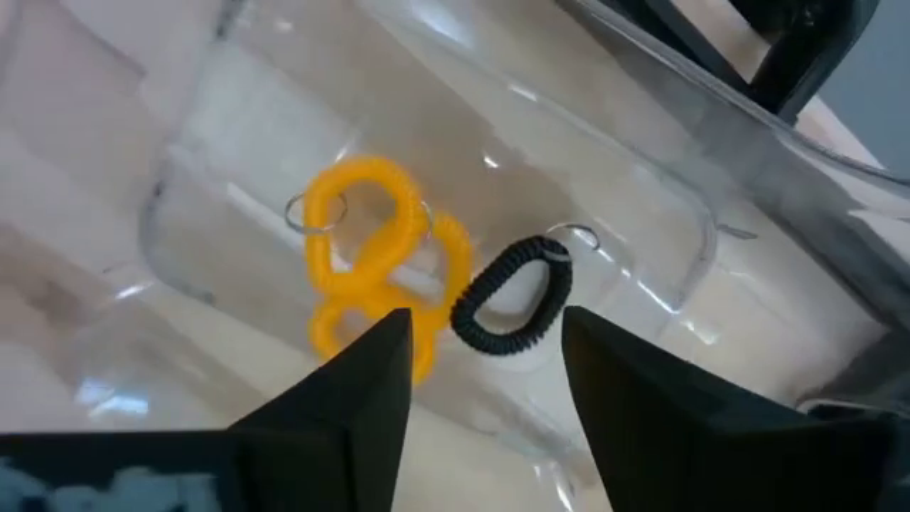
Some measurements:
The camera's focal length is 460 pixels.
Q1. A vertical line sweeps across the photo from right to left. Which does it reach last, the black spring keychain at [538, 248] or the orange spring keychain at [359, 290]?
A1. The orange spring keychain

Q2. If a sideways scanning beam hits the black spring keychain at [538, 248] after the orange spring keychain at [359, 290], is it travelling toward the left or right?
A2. Right

